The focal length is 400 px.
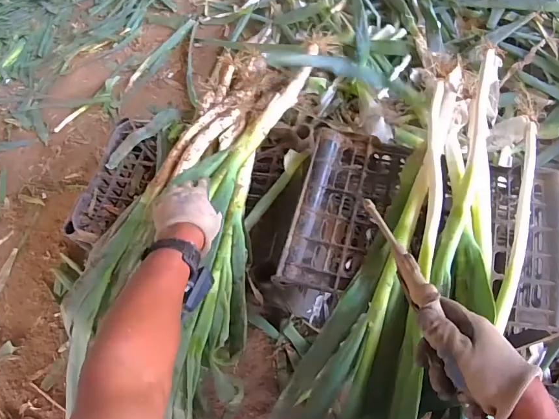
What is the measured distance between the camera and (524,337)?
0.65m

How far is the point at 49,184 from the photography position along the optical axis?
3.868ft

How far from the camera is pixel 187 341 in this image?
570mm

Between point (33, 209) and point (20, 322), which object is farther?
point (33, 209)

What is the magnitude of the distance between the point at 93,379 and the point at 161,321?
0.11 metres

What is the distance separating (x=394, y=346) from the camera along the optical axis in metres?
0.50

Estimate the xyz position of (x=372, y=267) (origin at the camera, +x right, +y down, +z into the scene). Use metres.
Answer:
(0.132, 0.082, 0.549)

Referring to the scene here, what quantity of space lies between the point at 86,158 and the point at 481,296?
120.3 centimetres

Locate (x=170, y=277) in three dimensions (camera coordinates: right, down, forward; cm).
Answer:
(-12.3, 7.8, 43.3)

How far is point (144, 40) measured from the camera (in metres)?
1.44

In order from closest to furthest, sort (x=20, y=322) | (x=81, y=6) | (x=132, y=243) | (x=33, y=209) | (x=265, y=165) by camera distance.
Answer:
(x=132, y=243) < (x=265, y=165) < (x=20, y=322) < (x=33, y=209) < (x=81, y=6)

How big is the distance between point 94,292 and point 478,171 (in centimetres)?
65.3

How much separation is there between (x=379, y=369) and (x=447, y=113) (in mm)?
423

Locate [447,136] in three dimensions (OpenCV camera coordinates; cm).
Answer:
(27.8, -11.8, 60.7)

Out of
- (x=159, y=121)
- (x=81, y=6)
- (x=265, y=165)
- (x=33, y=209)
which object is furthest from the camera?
(x=81, y=6)

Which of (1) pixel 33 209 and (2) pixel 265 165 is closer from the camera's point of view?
(2) pixel 265 165

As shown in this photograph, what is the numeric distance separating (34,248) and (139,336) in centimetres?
97.0

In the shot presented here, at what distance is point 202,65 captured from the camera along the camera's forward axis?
1.27 meters

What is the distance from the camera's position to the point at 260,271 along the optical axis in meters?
0.63

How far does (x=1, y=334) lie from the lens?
0.94 m

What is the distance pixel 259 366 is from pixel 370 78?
74.7cm

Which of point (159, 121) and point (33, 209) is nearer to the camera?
point (159, 121)

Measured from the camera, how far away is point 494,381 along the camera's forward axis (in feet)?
0.92
